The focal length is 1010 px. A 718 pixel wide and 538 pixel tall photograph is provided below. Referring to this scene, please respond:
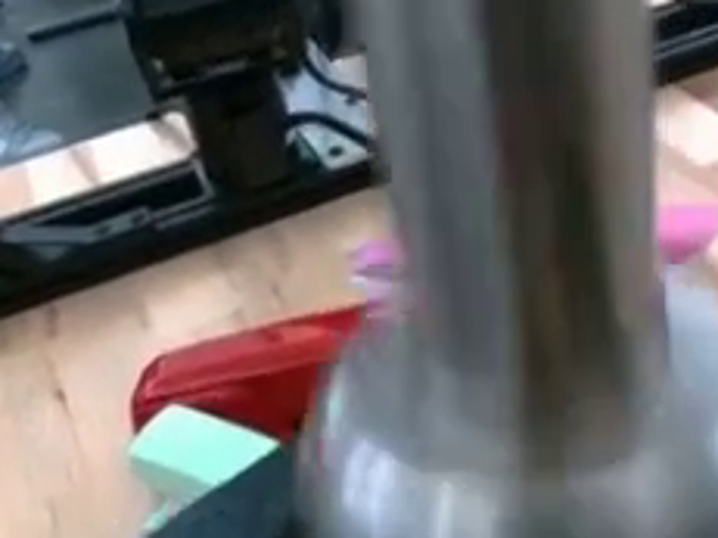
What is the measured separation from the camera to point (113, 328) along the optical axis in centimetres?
52.0

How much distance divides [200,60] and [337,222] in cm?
11.1

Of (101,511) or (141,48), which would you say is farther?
(141,48)

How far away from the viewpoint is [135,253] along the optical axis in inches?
21.95

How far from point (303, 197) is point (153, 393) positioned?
7.76 inches

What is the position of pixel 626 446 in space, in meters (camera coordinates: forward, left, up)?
(0.070, -0.019, -0.013)

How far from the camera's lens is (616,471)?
69 millimetres

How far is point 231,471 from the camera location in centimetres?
35.6

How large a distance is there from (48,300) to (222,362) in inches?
7.33

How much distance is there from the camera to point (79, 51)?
2668 mm

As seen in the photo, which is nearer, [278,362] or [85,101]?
[278,362]

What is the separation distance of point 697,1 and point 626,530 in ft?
2.148

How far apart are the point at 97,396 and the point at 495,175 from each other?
1.450ft

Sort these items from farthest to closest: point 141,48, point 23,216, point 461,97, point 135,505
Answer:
1. point 23,216
2. point 141,48
3. point 135,505
4. point 461,97

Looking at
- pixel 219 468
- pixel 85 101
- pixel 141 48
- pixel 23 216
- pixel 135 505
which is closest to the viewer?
pixel 219 468

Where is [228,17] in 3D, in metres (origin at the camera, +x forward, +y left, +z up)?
(0.505, 0.062, 0.123)

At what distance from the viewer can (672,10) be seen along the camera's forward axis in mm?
653

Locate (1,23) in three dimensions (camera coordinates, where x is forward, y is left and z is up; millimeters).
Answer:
(2895, 973, 675)

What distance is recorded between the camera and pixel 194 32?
50.7 cm

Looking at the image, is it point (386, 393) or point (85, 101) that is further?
point (85, 101)

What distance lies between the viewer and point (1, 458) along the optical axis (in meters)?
0.459

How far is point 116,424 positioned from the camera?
460 mm
